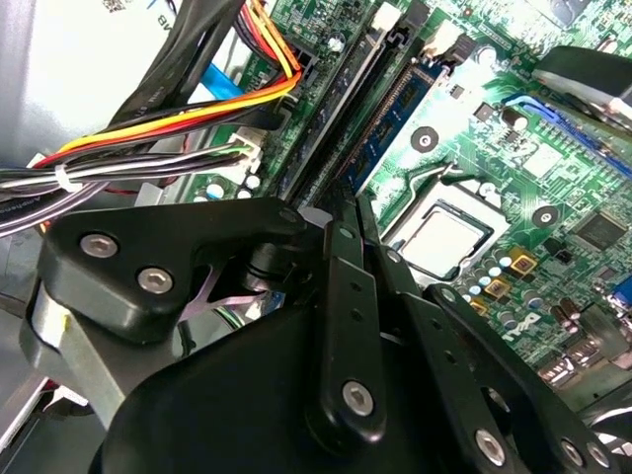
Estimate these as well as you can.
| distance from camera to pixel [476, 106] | 0.16 m |
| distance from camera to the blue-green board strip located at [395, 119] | 0.16 m |
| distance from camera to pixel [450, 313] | 0.12 m |
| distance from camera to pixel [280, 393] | 0.07 m |
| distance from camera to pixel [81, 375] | 0.07 m |
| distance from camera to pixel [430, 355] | 0.08 m |
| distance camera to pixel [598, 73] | 0.10 m |
